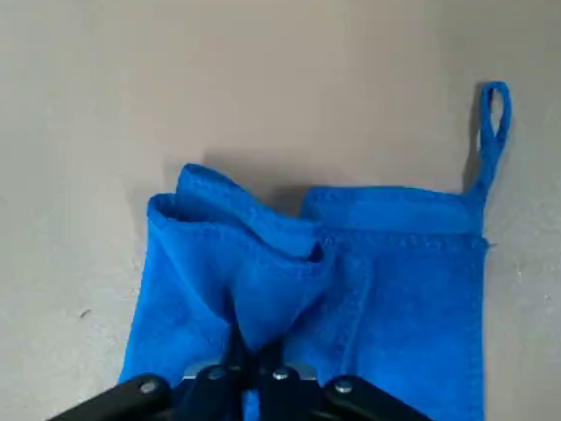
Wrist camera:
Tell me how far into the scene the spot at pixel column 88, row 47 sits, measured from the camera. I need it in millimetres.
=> It's roughly 164 millimetres from the lens.
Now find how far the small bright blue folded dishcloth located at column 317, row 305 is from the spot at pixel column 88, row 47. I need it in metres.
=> About 0.148 metres apart.
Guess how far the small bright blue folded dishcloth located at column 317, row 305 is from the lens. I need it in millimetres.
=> Roughly 149 millimetres.
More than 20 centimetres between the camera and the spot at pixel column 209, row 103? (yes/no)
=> No.
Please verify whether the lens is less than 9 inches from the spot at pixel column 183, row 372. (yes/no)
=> Yes.
